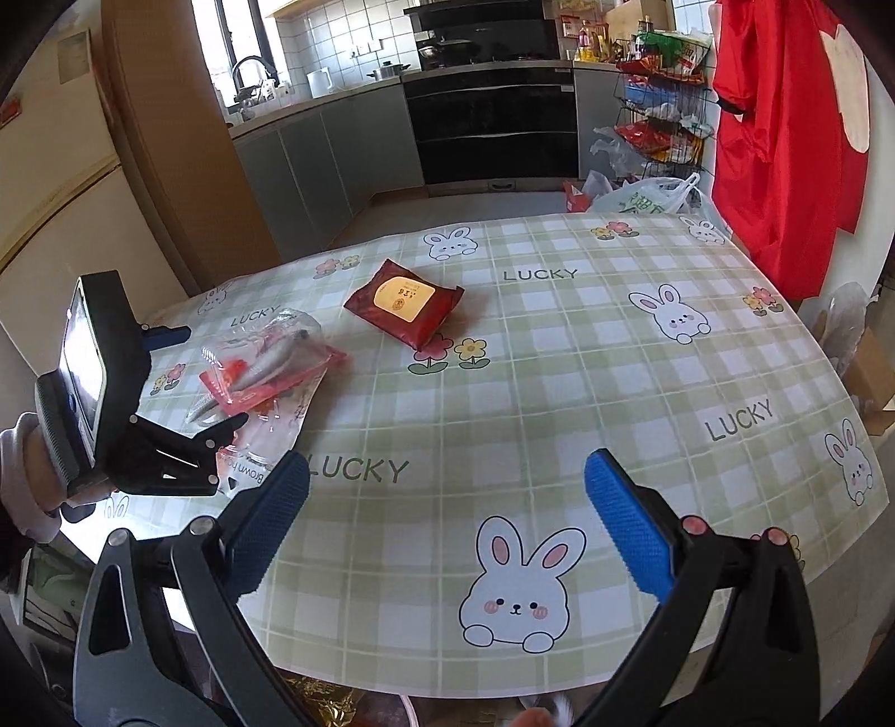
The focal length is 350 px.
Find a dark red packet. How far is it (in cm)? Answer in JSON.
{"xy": [396, 301], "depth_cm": 37.9}
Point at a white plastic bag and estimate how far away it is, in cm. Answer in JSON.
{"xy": [660, 195], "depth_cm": 89.1}
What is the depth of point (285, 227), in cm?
119.6
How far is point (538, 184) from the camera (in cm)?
177.4
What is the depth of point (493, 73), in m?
1.316
